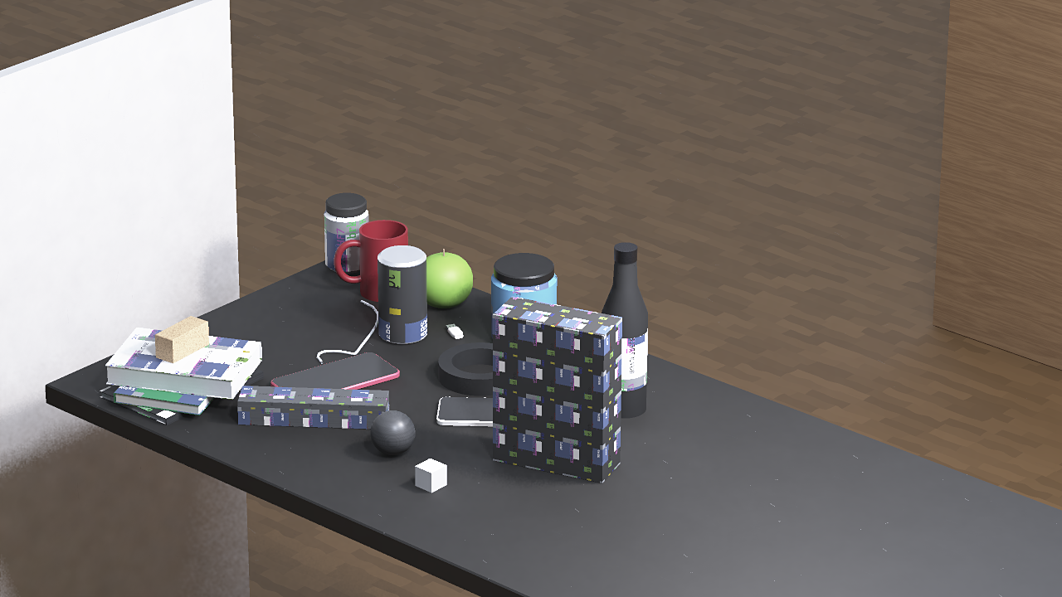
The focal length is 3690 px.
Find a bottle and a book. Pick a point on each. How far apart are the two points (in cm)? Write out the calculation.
Bottle: pixel (632, 329), depth ≈ 473.8 cm
Book: pixel (189, 373), depth ≈ 479.0 cm
Gap in the image plane ≈ 57.7 cm
Depth gap = 479.0 - 473.8 = 5.2 cm
Distance = √(gap in the image plane² + depth gap²) = √(57.7² + 5.2²) = 57.9 cm
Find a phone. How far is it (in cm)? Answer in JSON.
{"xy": [342, 374], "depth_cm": 488.7}
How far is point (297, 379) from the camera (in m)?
4.874
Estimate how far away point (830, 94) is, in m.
7.773
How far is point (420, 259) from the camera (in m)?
4.948
